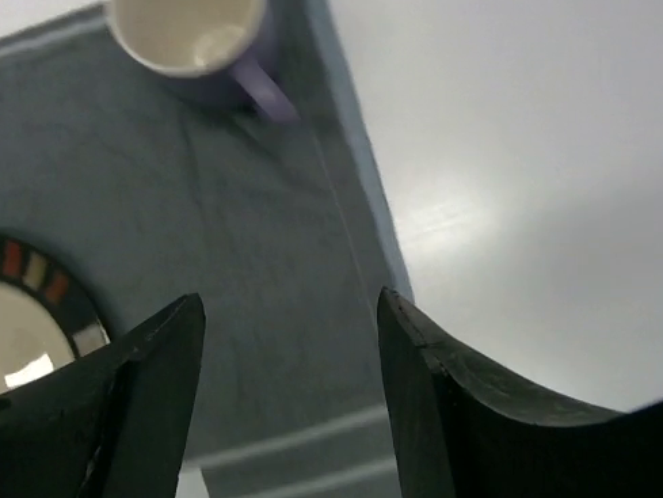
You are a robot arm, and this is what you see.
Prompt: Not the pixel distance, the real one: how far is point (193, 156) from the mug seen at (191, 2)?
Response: The distance separating point (193, 156) and the mug seen at (191, 2) is roughly 9.8 centimeters.

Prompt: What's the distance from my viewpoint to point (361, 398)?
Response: Along the camera's viewing axis, point (361, 398) is 34.0 centimeters out.

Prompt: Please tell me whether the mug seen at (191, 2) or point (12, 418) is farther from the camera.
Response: Between the mug seen at (191, 2) and point (12, 418), the more distant from the lens is the mug seen at (191, 2).

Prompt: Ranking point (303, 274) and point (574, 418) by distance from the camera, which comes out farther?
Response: Comparing point (574, 418) and point (303, 274), the more distant object is point (303, 274).

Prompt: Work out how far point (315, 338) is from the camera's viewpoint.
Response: Point (315, 338) appears at a camera distance of 34.4 centimeters.

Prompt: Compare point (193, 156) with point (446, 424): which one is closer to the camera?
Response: For point (193, 156) versus point (446, 424), closer to the camera is point (446, 424).

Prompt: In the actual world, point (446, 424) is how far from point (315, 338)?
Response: Straight-line distance, point (446, 424) to point (315, 338): 26.6 centimeters.

